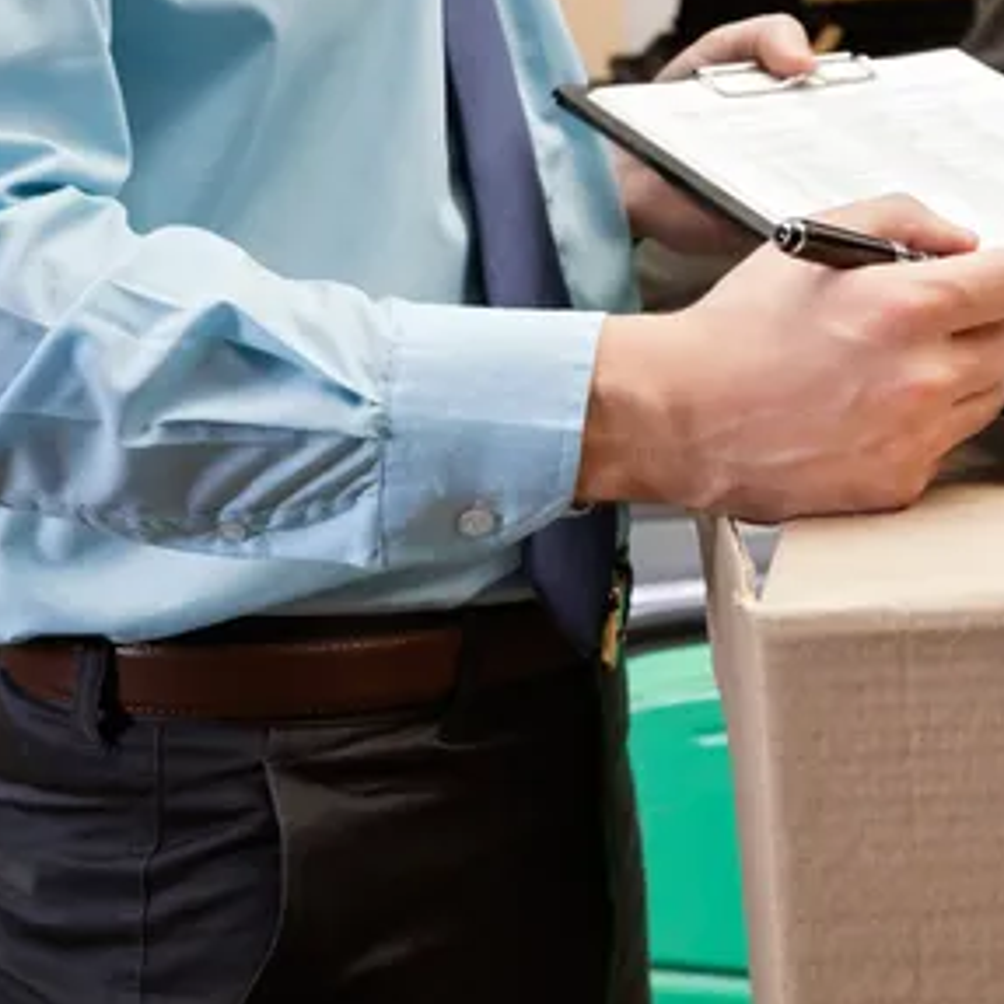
Is the breadth of the shirt cuff seen at (481,428) smaller than 4 centimetres? Format: JSON -> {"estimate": false}
Depth estimate for the black ballpoint pen seen at (844,246), please. In cm, please. Format: JSON -> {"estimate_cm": 99.4}
The shirt cuff seen at (481,428) — depth (cm)? Format: JSON -> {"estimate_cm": 101.3}
